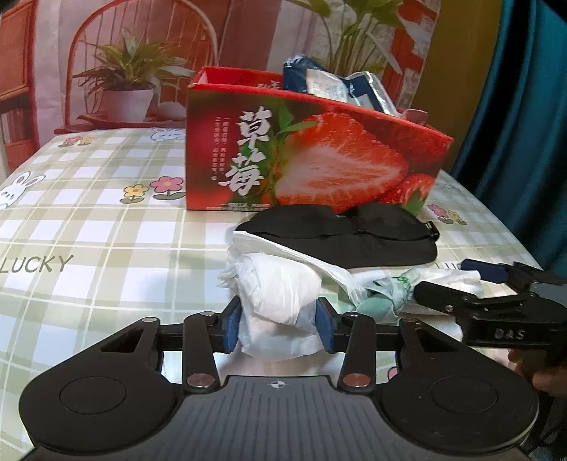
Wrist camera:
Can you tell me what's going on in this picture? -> A black gripper is at a table with a checked cover, where crumpled white material and a black fabric item lie in front of a red box with strawberries on it.
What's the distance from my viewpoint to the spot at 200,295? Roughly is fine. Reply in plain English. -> I'd estimate 182 mm.
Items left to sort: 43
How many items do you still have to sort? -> 43 items
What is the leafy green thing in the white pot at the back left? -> It is a potted plant.
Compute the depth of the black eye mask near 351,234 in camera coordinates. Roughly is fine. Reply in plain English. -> Roughly 253 mm from the viewpoint.
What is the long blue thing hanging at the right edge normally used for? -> Covering a window
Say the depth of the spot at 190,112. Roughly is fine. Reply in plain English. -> 187 mm from the camera.
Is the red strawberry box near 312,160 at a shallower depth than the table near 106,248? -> no
